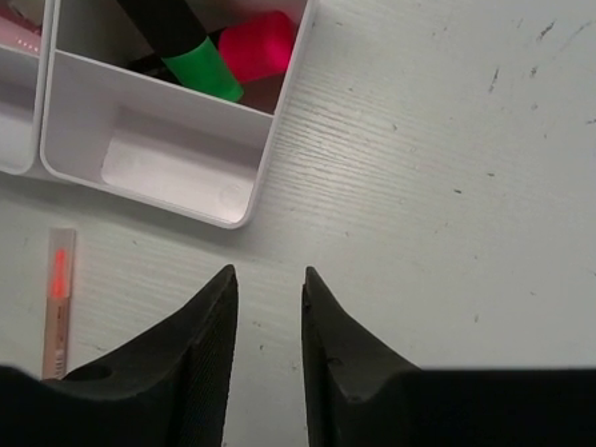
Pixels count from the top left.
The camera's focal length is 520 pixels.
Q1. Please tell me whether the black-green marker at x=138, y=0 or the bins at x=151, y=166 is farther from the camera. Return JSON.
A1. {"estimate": "bins"}

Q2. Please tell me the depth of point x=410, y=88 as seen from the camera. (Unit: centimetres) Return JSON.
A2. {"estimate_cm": 30.4}

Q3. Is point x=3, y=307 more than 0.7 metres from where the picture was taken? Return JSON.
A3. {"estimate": false}

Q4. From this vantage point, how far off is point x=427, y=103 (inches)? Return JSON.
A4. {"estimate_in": 12.0}

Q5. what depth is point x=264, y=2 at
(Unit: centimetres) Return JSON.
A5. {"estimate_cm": 22.2}

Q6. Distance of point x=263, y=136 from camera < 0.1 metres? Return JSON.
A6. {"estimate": false}

